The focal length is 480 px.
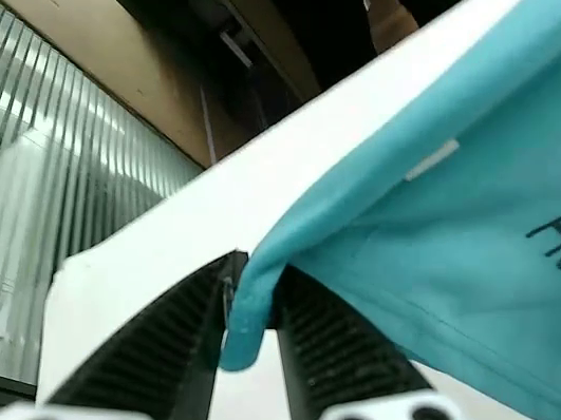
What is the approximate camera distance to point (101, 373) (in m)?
0.086

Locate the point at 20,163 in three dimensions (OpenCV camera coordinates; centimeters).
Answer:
(-53.4, -9.7, 97.8)

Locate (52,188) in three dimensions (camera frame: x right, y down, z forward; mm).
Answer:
(-486, -46, 1014)

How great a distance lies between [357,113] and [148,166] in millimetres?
960

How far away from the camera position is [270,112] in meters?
2.083

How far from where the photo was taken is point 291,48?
1.676 meters

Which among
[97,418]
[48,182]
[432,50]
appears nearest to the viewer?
[97,418]

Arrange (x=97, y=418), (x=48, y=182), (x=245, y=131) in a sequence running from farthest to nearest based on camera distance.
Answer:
(x=245, y=131) > (x=48, y=182) > (x=97, y=418)

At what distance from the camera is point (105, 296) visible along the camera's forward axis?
0.665m

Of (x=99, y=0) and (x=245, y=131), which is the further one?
(x=245, y=131)

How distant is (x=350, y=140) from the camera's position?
21.62 inches

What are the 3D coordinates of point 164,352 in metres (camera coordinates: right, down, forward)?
(-0.022, 0.028, 0.093)

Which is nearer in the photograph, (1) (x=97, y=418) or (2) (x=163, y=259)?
(1) (x=97, y=418)

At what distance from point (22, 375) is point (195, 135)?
1.194 m

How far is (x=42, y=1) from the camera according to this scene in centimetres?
133.9

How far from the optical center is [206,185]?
664 millimetres

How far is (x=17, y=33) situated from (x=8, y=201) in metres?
0.539

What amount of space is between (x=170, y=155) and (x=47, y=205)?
0.613 metres

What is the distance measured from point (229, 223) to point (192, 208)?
84 millimetres

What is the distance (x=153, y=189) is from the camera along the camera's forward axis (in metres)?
1.359

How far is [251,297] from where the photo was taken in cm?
11.9

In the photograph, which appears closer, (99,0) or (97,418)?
(97,418)

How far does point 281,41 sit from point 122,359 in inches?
65.89
